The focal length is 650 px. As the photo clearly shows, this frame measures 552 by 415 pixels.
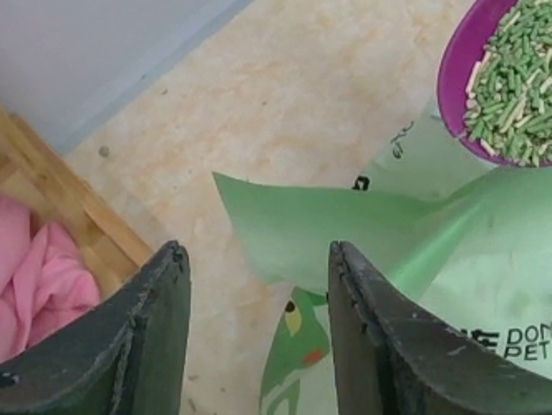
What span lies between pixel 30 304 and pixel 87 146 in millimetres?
192

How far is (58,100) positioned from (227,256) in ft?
0.794

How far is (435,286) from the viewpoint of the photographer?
247mm

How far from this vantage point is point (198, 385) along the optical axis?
1.666ft

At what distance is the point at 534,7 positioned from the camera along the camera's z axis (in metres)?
0.185

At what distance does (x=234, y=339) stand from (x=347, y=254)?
40.0 centimetres

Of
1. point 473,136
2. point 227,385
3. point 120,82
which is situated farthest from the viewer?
point 120,82

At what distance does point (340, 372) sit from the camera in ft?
0.411

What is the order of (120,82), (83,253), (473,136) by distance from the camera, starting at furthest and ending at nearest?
(120,82) > (83,253) > (473,136)

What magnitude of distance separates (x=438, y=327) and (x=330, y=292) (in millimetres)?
44

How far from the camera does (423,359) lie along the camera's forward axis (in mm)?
84

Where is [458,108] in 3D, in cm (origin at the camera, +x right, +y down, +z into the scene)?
(5.1, -2.8, 18.3)

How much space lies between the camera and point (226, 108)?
634 mm

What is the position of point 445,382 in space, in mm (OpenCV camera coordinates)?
(19, 19, 74)

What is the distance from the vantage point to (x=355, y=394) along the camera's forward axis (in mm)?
106

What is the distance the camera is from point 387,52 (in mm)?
638

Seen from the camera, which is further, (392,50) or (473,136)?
(392,50)

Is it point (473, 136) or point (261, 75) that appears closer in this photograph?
point (473, 136)

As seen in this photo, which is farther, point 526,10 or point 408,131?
point 408,131

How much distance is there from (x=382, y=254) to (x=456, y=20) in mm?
440

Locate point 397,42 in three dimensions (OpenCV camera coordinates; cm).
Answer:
(12.0, -16.5, 64.2)

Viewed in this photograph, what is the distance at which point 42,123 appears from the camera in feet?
2.082

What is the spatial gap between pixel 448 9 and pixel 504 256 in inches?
18.25
